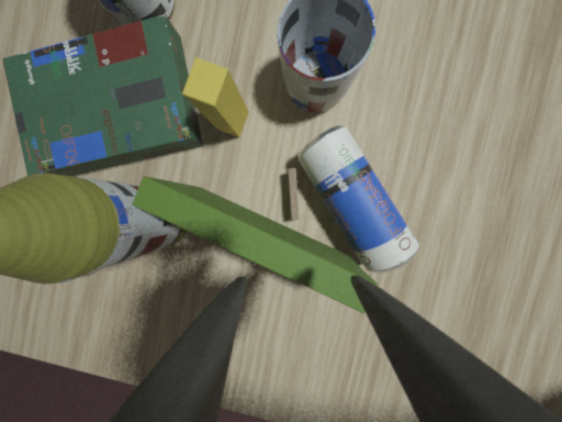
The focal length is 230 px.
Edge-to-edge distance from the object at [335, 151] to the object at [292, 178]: 0.6 cm
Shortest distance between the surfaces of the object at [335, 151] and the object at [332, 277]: 0.6 cm
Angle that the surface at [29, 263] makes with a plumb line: 31 degrees
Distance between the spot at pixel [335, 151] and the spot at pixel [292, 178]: 5.1 cm
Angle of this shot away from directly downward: 4 degrees
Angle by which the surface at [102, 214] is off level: 90 degrees
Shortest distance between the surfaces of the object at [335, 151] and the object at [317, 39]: 2.5 cm
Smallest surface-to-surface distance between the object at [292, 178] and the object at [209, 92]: 6.6 cm
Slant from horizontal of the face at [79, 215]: 59 degrees
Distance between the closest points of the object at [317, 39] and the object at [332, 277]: 11.8 cm
